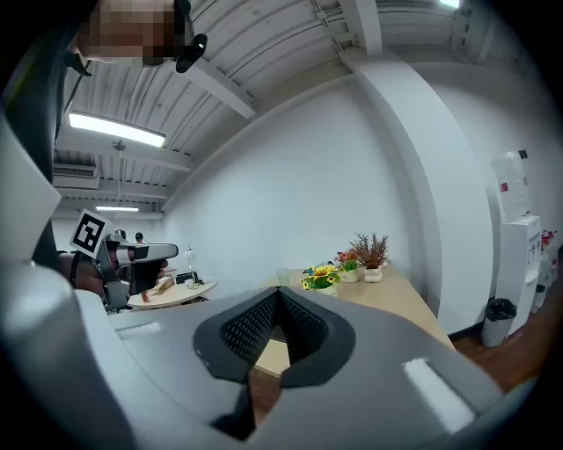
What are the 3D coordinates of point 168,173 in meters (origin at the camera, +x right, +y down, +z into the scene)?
(-2.840, -1.231, 2.635)

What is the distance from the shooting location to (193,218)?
7.880ft

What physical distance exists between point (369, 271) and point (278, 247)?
94.5 cm

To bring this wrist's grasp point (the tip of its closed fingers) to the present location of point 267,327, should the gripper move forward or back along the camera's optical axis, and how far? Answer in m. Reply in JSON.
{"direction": "back", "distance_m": 0.019}

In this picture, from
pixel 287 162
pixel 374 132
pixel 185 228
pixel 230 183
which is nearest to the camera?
pixel 374 132

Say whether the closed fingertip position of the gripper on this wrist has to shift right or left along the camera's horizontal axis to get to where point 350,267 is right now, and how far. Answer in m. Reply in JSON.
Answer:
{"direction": "right", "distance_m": 0.418}

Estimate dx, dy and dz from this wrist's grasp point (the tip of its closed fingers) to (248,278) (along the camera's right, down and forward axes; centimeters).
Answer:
(-42.8, 68.6, 154.6)

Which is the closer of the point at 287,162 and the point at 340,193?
the point at 340,193

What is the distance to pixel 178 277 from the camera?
1.210 m

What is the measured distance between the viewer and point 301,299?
8.7cm

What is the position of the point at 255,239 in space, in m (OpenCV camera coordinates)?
(-0.311, 0.206, 1.571)

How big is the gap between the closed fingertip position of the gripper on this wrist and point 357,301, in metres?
0.592

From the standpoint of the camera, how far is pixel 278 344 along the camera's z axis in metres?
0.340

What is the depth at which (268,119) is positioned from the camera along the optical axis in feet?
4.785

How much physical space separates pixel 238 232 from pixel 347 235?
1.307 metres

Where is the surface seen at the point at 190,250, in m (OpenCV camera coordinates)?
(-0.890, 0.271, 1.139)

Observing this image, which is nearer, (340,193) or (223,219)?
(340,193)

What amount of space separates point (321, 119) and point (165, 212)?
4.954 m

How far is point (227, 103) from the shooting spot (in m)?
1.196

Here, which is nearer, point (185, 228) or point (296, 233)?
point (296, 233)

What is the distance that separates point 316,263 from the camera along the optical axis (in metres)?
1.203

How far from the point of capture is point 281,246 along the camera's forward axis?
139.2 cm

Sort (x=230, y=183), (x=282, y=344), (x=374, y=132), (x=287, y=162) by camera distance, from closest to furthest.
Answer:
(x=282, y=344) → (x=374, y=132) → (x=287, y=162) → (x=230, y=183)

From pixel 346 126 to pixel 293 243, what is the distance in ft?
4.154

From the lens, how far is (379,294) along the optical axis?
474 millimetres

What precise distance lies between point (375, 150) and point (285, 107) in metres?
1.141

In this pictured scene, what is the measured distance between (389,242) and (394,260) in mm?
160
